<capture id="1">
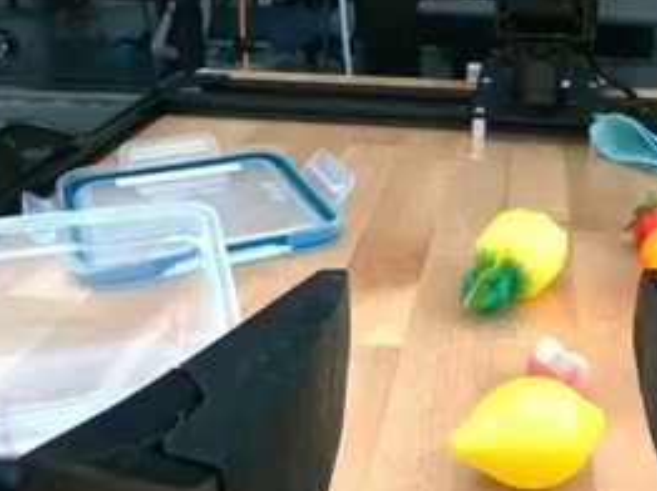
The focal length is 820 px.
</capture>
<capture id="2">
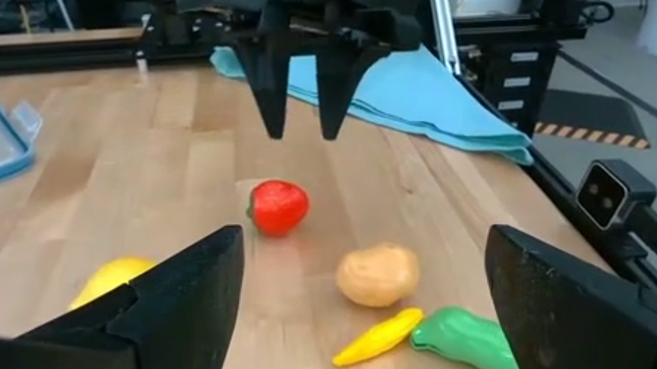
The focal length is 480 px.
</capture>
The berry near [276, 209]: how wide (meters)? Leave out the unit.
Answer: 0.046
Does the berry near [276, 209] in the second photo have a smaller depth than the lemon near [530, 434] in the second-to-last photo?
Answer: no
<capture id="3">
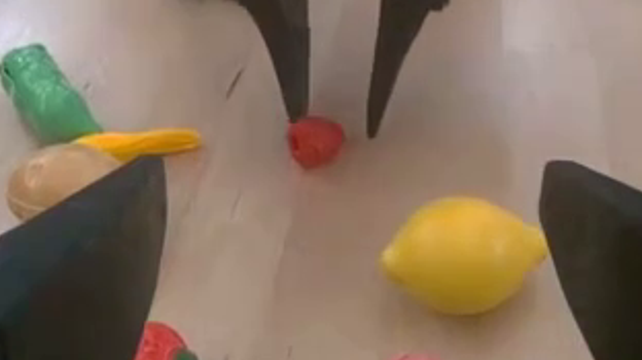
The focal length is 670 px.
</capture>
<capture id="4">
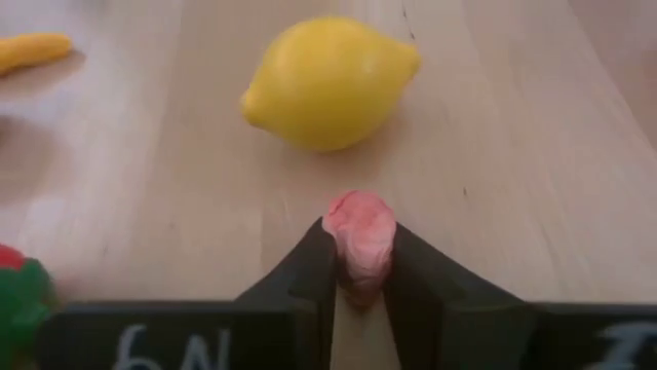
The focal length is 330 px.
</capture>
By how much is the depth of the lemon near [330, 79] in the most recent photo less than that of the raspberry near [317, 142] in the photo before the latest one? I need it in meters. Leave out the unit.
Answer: 0.218
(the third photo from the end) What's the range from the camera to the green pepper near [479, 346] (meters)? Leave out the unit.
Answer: 0.280
